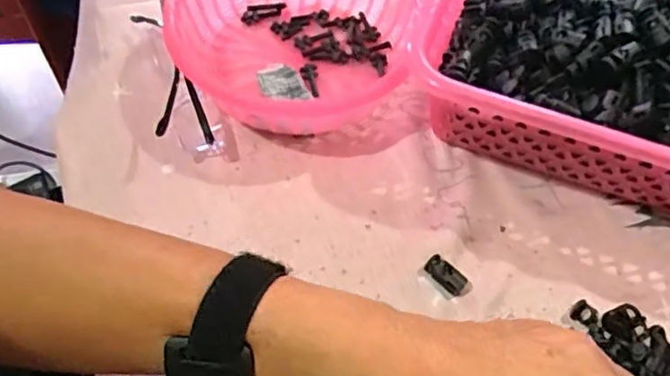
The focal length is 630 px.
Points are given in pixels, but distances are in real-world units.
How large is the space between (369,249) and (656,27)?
21.4 cm

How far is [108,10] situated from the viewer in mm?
486

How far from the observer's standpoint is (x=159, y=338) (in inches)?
9.75

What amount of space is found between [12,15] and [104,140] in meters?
0.392

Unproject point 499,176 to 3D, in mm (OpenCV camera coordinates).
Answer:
(108, -6, 416)

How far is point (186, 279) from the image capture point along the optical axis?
25.3 cm

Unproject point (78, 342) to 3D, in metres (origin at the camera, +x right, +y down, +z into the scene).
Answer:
(-0.103, 0.062, 0.247)

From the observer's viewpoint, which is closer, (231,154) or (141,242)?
(141,242)

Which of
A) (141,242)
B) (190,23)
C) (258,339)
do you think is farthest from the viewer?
(190,23)

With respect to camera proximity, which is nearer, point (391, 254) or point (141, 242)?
point (141, 242)

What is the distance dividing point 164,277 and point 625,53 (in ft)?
0.957

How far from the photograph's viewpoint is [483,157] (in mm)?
426

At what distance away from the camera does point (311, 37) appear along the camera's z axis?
473mm

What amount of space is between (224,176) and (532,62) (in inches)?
8.03

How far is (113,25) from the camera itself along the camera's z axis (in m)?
0.472

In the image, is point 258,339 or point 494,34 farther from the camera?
point 494,34

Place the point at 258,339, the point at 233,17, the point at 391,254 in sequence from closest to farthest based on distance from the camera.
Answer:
the point at 258,339, the point at 391,254, the point at 233,17

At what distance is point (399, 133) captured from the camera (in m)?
0.435

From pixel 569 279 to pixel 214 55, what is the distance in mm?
285

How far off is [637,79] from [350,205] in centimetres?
18.3

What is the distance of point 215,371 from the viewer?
0.792 feet

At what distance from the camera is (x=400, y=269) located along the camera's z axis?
1.225ft

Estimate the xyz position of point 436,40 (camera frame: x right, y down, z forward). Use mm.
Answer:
(63, -90, 399)
